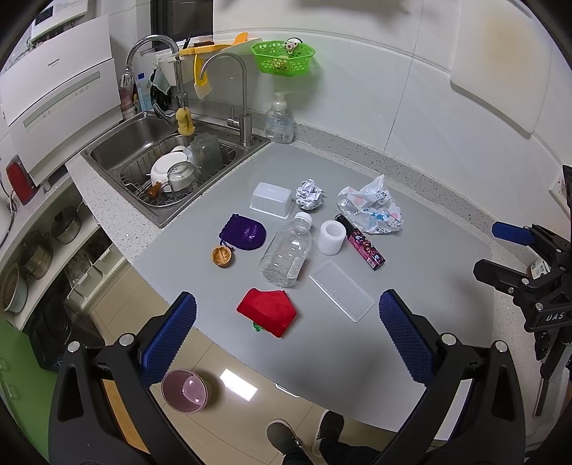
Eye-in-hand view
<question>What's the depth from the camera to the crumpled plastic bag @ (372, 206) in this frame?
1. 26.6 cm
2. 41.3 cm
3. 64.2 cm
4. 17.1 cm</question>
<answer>2</answer>
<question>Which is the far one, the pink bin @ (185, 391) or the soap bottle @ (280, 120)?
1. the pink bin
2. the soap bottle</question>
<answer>1</answer>
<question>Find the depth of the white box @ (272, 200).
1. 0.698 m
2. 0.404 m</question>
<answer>2</answer>
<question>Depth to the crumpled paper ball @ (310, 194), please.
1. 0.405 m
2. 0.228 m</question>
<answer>1</answer>
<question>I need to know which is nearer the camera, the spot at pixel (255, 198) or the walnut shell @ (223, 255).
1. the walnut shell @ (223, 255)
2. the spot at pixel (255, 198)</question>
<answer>1</answer>
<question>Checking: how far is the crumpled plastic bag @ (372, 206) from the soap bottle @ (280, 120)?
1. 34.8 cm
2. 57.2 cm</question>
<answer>1</answer>
